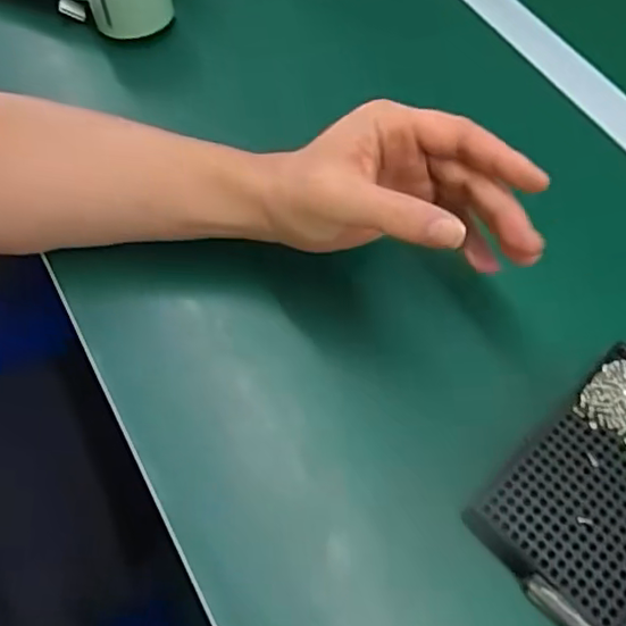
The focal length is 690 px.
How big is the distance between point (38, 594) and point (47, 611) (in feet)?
0.047

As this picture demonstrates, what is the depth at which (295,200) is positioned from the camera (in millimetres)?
357

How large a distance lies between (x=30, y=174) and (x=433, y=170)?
0.234m

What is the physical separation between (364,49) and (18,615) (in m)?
0.575

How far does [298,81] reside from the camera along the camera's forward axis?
677mm

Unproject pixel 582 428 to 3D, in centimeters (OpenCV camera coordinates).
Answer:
(14.7, 6.3, 38.2)

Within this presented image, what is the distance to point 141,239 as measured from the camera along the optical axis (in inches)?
16.85

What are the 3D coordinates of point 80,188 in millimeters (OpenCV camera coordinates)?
(-137, -74, 400)

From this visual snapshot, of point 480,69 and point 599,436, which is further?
point 480,69

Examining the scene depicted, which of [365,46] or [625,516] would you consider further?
[365,46]

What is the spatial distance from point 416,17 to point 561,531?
473mm

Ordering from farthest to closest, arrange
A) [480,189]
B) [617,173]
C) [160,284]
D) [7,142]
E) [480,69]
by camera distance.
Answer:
1. [480,69]
2. [617,173]
3. [160,284]
4. [7,142]
5. [480,189]

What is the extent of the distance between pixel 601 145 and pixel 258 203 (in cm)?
28.8

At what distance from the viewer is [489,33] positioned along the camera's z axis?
22.51 inches

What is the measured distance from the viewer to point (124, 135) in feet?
1.307

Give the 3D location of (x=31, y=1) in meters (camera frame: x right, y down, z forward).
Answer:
(-0.229, -0.253, 0.546)

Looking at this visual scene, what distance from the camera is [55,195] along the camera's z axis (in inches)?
15.94

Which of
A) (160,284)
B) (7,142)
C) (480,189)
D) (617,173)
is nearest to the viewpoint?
(480,189)

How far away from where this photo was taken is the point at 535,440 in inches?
14.91

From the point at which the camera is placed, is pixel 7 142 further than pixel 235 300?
No

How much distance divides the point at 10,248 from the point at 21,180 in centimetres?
5.0

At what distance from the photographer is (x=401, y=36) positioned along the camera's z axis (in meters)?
0.648

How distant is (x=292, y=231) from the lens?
377mm
